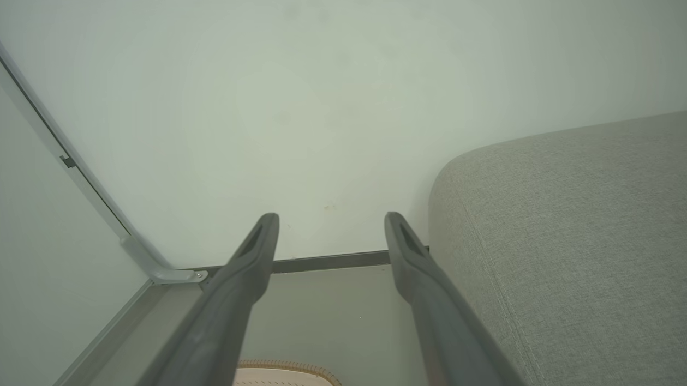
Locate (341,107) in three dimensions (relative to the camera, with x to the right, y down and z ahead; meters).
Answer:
(-0.004, -0.163, 0.522)

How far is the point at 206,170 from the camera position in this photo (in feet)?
2.111

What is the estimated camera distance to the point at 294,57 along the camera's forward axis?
49.1cm

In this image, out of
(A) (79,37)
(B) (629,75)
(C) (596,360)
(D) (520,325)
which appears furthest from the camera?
(A) (79,37)

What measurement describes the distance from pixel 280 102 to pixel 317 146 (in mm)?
111

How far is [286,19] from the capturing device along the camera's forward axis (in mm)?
463

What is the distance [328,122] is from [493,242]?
1.234ft

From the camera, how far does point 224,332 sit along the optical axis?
0.204 feet

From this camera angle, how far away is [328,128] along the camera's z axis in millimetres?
549

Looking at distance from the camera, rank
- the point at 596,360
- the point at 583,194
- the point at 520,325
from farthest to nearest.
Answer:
the point at 583,194, the point at 520,325, the point at 596,360

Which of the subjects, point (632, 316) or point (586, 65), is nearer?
point (632, 316)

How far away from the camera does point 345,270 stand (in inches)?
29.03

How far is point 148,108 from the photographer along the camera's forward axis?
1.915 feet

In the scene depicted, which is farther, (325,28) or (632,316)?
(325,28)

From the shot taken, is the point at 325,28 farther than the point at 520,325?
Yes

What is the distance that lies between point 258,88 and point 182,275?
61.7 cm

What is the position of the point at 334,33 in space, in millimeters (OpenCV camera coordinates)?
(-14, -266, 463)

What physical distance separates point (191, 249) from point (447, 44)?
83.4cm

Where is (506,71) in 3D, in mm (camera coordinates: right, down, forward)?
(269, -201, 450)

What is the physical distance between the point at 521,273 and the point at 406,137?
353 millimetres

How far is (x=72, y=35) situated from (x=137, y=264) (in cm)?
60.0

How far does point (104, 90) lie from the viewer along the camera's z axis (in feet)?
1.885

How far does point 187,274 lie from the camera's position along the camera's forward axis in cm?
79.0
